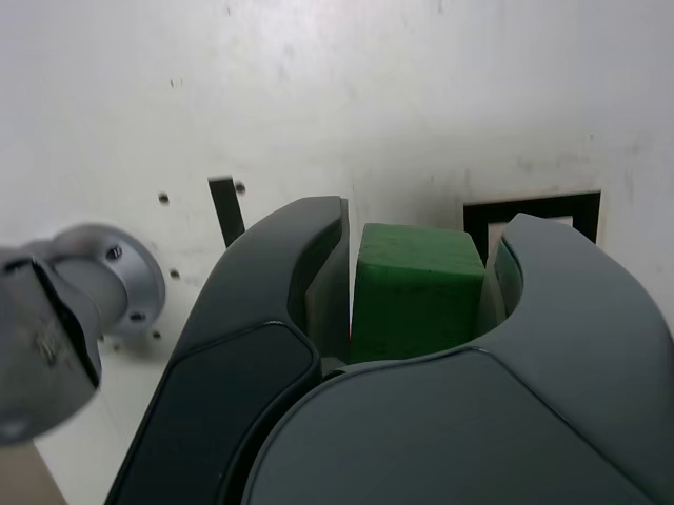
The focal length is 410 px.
1. please estimate depth for the point at (x=26, y=47)
Answer in mm.
Approximately 289 mm.
2. please estimate depth for the point at (x=135, y=23)
Answer in mm.
Approximately 276 mm.
3. please estimate depth for the point at (x=149, y=134)
Answer in mm.
Approximately 304 mm.
4. please estimate depth for the point at (x=482, y=161)
Answer in mm.
Approximately 291 mm.
5. please estimate depth for the point at (x=359, y=125)
Answer in mm.
Approximately 289 mm.
